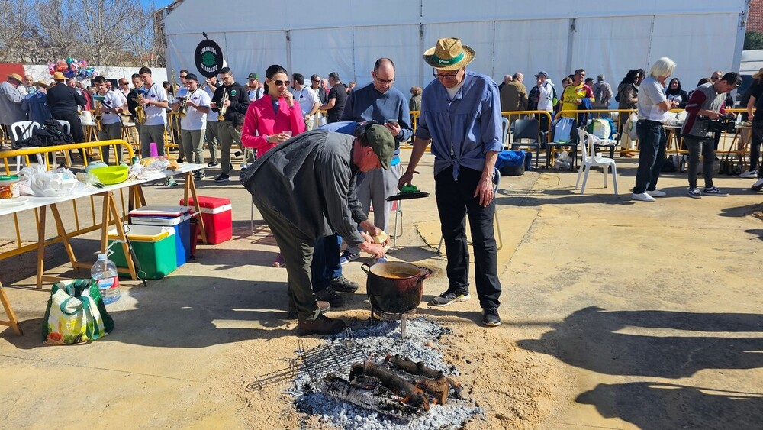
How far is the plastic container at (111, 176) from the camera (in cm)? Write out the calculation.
Edges: (88, 172), (129, 170)
Physical span ≈ 38.2 cm
Apparent span = √((129 - 88)² + (172 - 170)²) = 41 px
Focal length ≈ 520 px
Depth = focal length × physical span / apparent span = 520 × 38.2 / 41 = 484.5 cm
